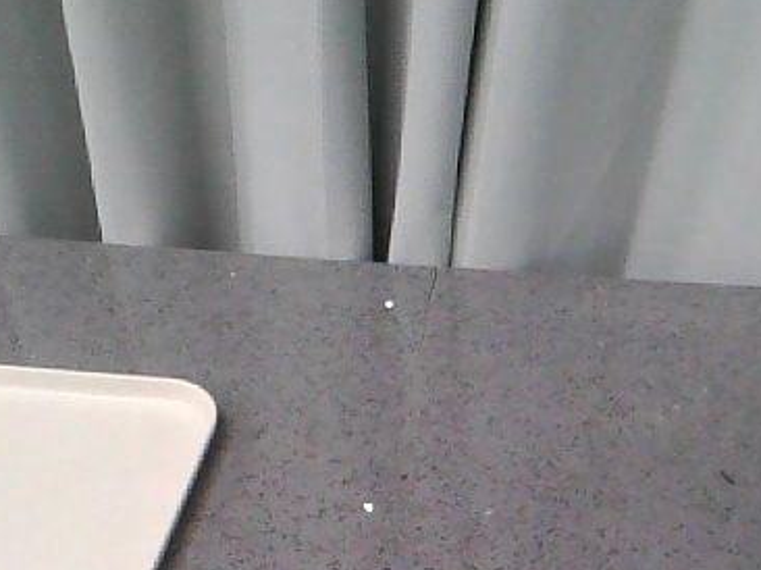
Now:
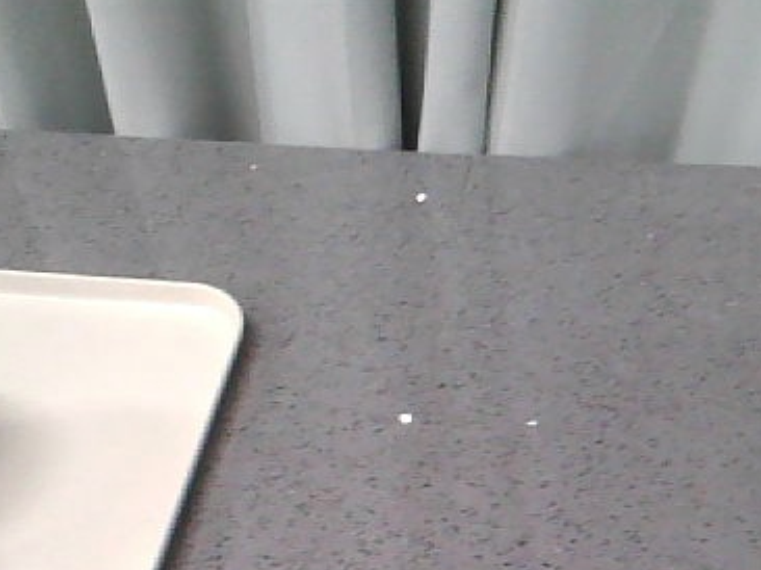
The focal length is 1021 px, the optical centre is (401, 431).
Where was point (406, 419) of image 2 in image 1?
[369, 507]
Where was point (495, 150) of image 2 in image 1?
[460, 263]
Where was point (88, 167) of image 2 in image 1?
[74, 271]
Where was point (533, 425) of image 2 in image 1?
[489, 515]
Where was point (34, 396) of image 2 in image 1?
[11, 481]
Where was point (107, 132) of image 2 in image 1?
[94, 239]
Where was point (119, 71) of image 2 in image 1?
[107, 184]
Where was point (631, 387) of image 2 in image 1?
[579, 481]
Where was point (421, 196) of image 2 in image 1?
[389, 303]
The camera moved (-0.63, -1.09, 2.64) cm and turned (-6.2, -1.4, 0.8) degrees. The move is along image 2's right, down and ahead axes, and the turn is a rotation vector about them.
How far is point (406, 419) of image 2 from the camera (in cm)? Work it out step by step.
In image 1: (369, 507)
Lens distortion: small
Corrected for the turn = (369, 507) rotated by (6.2, 1.4, -0.8) degrees = (394, 397)
Disparity in y = 397 − 419 = -22 px
Pixels from centre = 397 − 431 = -34 px
Depth = (focal length × move down − pixels from centre × move ahead) ÷ disparity = (1021 × (-1.09) − (-34) × 2.64) ÷ (-22) = (-1112.89 − (-89.76)) ÷ (-22) = -1023.13 ÷ (-22) = 46.5 cm
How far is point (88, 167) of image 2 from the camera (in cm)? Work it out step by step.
In image 1: (74, 271)
Lens distortion: small
Corrected for the turn = (74, 271) rotated by (6.2, 1.4, -0.8) degrees = (91, 162)
Disparity in y = 162 − 167 = -5 px, too small to triangulate
Depth by eye ≈ 63.1 cm
